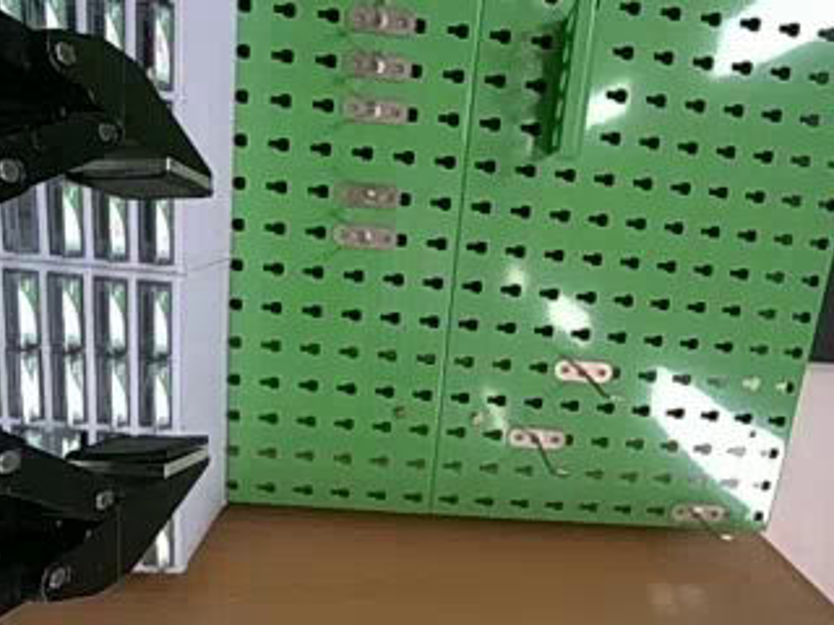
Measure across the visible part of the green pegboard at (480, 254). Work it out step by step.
Actual span ~ 85.0 cm
Edges: (236, 248), (830, 265)
Apparent span = sqrt((830 - 236)**2 + (265 - 248)**2) = 594 px
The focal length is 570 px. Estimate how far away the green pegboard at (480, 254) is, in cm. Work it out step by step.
Distance = focal length * actual span / apparent span = 570 * 85.0 / 594 = 81.6 cm
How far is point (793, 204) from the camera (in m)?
0.80
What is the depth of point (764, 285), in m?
0.82
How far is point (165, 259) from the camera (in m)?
0.59
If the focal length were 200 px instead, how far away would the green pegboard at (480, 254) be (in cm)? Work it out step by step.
Distance = focal length * actual span / apparent span = 200 * 85.0 / 594 = 28.6 cm
